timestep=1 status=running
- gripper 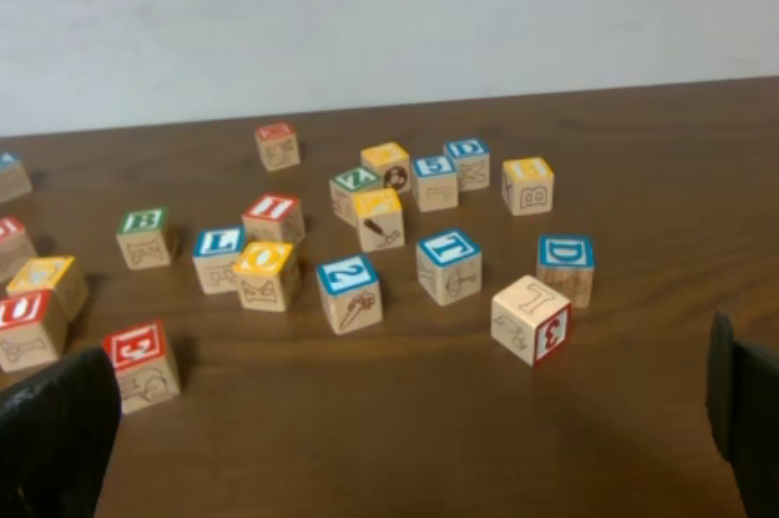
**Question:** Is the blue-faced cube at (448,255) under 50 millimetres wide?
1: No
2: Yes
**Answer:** 2

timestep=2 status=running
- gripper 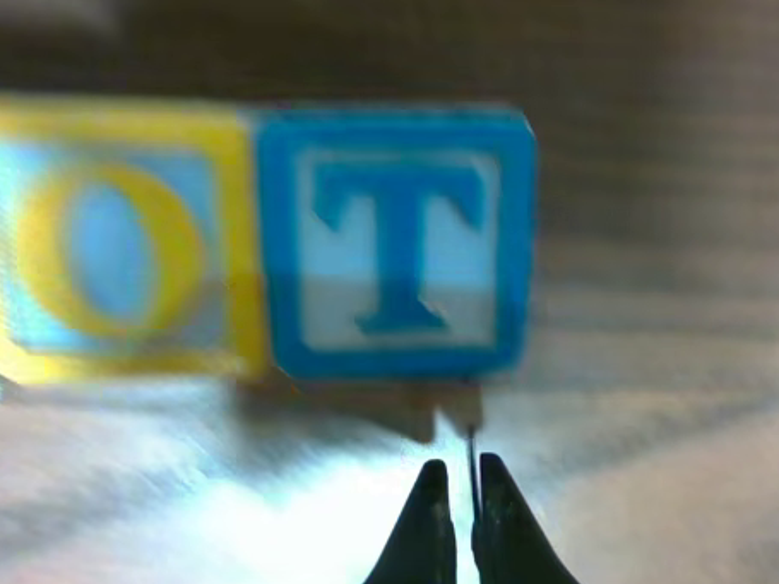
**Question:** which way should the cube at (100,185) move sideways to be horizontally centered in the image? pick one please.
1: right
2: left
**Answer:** 1

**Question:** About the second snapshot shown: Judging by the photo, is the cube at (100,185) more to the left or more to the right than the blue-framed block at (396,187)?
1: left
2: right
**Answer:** 1

